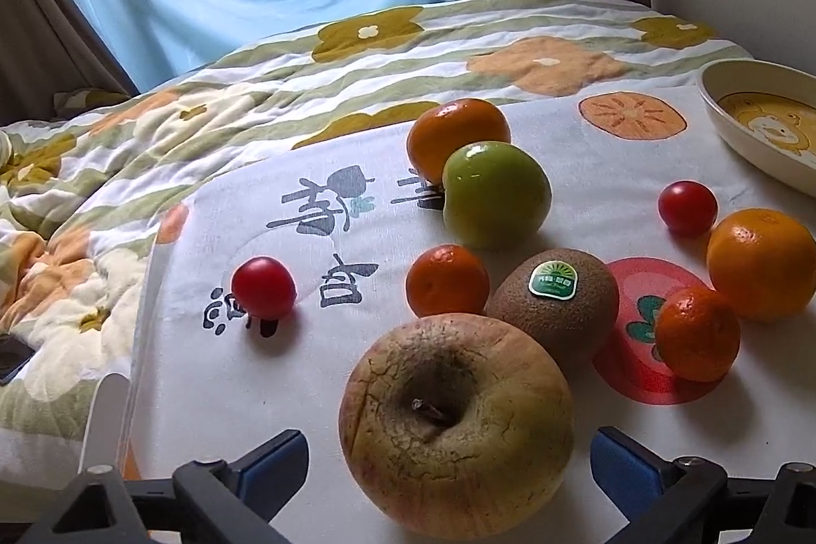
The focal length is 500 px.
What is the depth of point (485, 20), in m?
1.001
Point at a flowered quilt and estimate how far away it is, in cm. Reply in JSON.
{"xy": [45, 221], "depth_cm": 71.7}
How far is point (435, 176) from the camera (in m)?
0.278
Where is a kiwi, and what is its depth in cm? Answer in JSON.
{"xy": [570, 328], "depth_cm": 18.5}
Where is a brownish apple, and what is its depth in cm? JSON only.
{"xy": [455, 409], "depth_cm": 14.0}
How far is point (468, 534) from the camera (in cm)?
13.5
